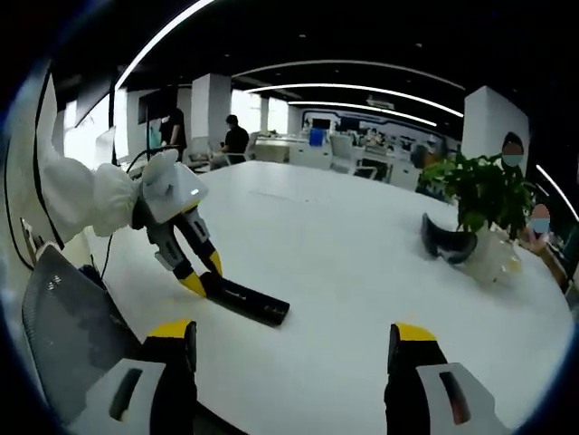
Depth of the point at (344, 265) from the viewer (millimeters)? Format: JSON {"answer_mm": 351}
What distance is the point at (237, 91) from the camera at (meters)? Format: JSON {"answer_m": 3.826}
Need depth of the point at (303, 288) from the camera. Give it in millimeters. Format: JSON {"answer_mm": 297}
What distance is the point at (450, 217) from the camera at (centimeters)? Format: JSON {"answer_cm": 62.7}
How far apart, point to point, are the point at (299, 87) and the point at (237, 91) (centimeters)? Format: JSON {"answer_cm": 177.2}
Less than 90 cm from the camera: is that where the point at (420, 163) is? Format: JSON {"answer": false}
